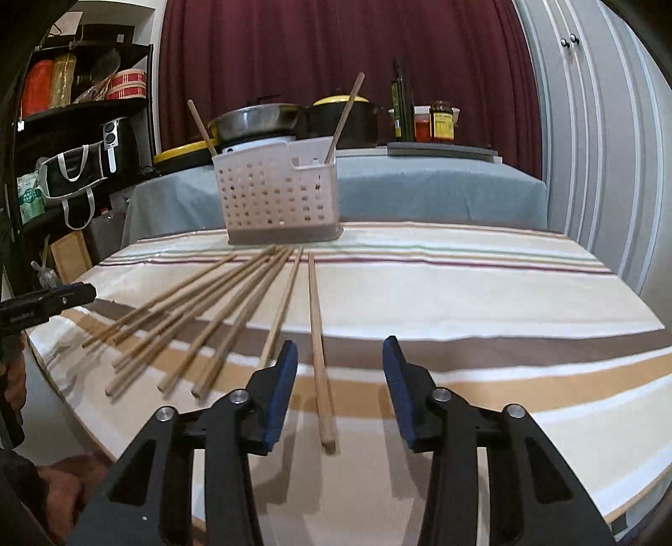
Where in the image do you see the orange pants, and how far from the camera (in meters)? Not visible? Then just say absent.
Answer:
absent
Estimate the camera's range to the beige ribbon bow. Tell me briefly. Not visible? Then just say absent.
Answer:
absent
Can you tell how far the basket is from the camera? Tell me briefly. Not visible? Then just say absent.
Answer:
From where the picture was taken, the basket is about 0.334 m away.
